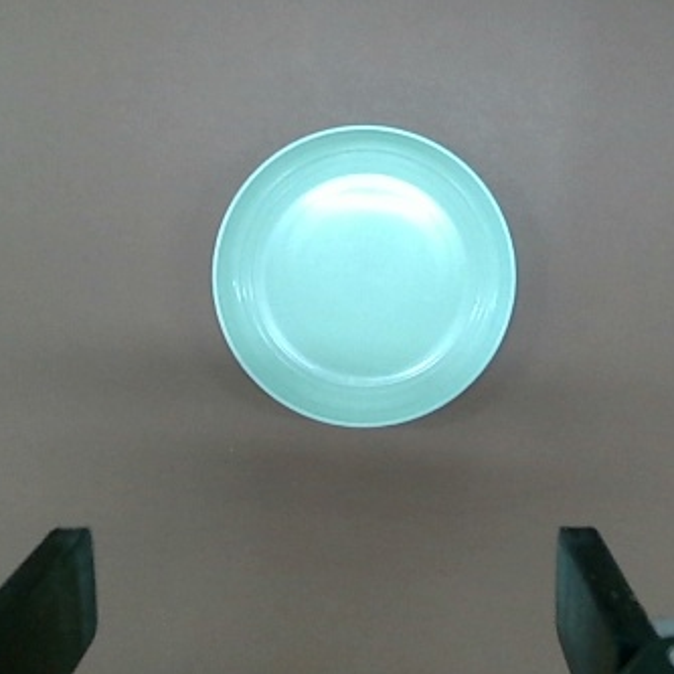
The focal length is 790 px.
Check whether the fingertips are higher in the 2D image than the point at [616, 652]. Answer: Yes.
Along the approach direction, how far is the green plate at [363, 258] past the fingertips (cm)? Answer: 36.9 cm.
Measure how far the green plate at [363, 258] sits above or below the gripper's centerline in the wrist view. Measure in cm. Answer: Up 2.3 cm.
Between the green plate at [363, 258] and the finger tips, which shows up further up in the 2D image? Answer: The green plate at [363, 258].
